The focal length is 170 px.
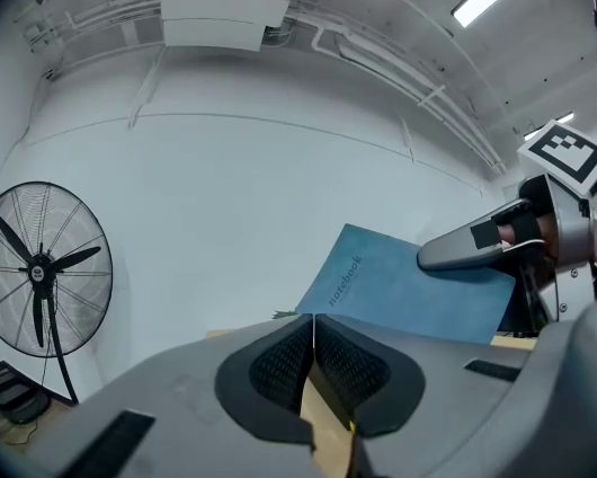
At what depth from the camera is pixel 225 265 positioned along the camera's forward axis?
0.873 meters

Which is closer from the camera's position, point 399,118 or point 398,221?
point 398,221

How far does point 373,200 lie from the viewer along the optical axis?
1.244m

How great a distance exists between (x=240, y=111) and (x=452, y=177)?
2783 millimetres

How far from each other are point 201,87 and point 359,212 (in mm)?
1596

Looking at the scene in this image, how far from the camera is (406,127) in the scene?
1610 mm

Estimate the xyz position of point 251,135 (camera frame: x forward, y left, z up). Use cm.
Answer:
(102.7, 32.4, 69.5)

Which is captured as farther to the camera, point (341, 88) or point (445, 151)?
point (445, 151)

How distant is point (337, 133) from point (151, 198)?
4.629 feet

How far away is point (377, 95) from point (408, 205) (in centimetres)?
151.5

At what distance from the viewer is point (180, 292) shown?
30.77 inches

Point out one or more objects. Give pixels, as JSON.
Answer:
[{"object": "blue book", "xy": [397, 288]}]

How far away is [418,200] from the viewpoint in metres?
1.444

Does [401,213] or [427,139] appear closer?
[401,213]

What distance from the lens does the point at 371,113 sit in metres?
1.465

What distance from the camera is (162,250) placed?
780mm

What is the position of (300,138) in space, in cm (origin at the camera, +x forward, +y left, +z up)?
(113.7, -0.6, 74.4)

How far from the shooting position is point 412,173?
1.492 metres
